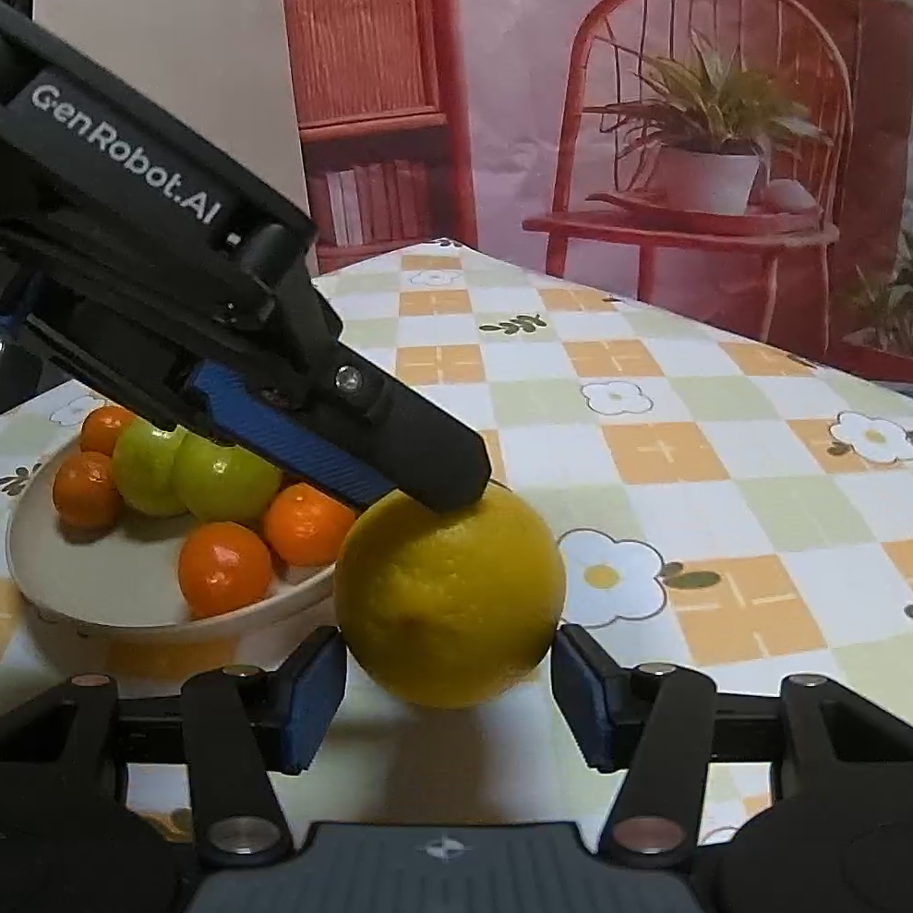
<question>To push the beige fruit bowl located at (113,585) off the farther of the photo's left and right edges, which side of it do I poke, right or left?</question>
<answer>left</answer>
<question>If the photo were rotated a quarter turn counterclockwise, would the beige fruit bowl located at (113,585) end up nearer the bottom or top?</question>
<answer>bottom</answer>
